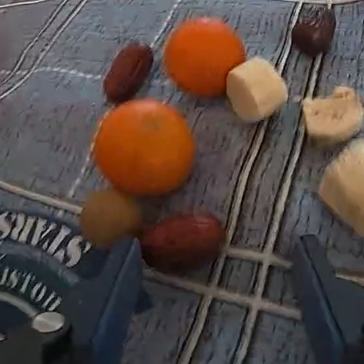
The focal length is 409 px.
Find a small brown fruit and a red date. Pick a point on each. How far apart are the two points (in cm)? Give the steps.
Small brown fruit: at (110, 216), depth ≈ 12.7 cm
Red date: at (183, 242), depth ≈ 11.9 cm
Difference across the image ≈ 2.5 cm
Depth difference = 12.7 − 11.9 = 0.8 cm
Straight-line distance = √(difference across the image² + depth difference²) = √(2.5² + 0.8²) = 2.6 cm
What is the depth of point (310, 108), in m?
0.143
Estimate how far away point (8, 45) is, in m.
0.236
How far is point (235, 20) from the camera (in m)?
0.200
